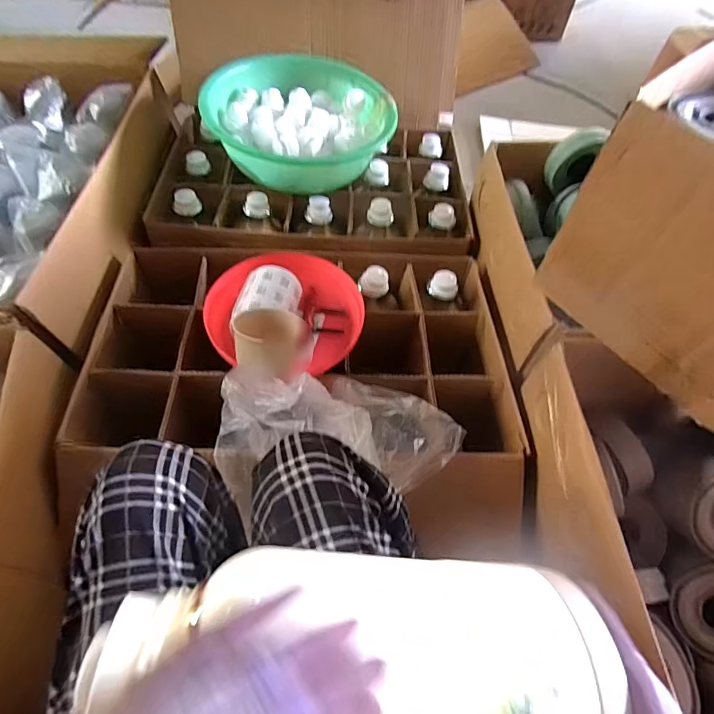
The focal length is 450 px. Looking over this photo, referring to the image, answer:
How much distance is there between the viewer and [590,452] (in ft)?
1.675

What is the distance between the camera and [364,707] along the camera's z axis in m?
0.198

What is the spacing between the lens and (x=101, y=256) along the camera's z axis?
732 mm

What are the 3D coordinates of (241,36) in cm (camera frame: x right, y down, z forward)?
(-24.6, -68.2, 96.2)

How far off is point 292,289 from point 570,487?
0.458 m

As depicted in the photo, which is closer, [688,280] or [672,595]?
[688,280]

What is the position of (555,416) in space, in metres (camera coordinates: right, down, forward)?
(0.254, 0.076, 0.579)

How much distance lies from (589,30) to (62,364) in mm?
2546

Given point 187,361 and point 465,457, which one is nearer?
point 465,457

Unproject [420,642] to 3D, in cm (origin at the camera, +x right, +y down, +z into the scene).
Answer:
(3.4, 15.3, 24.3)

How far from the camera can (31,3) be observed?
65.06 inches

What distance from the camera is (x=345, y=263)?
0.812 m

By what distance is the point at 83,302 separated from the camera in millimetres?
706

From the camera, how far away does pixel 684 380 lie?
0.525 m

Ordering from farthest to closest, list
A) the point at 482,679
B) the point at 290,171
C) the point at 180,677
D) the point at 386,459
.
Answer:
the point at 290,171, the point at 386,459, the point at 482,679, the point at 180,677

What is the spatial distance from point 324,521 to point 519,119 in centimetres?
172.1

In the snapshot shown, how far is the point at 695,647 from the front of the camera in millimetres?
663

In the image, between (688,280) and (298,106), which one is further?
(298,106)

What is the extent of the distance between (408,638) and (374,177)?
2.867ft

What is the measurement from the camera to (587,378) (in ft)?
2.348

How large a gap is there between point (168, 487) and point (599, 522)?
426 millimetres

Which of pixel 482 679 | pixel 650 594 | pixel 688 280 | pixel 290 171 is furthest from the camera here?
pixel 290 171

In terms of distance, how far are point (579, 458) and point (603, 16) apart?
93.41 inches
